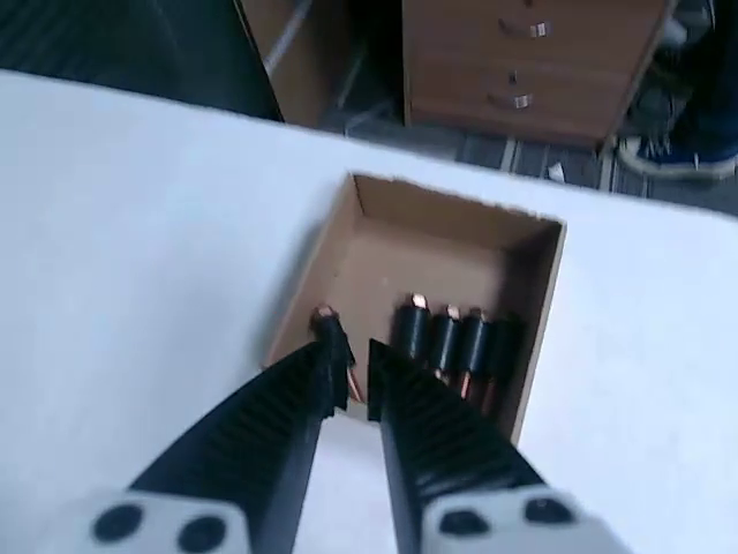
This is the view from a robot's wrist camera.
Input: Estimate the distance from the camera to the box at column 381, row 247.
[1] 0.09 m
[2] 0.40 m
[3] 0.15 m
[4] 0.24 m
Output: 2
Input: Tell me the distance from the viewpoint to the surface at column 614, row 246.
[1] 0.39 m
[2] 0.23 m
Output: 1
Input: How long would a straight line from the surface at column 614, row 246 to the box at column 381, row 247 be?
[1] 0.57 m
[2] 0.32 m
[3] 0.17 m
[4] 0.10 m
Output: 3
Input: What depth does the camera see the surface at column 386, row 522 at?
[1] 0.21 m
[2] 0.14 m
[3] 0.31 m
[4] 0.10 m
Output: 3
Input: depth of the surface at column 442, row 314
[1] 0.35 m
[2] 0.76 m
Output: 1
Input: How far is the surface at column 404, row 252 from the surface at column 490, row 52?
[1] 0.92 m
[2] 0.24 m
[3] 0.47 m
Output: 1
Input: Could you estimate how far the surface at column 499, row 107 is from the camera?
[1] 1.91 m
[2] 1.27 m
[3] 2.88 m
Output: 2
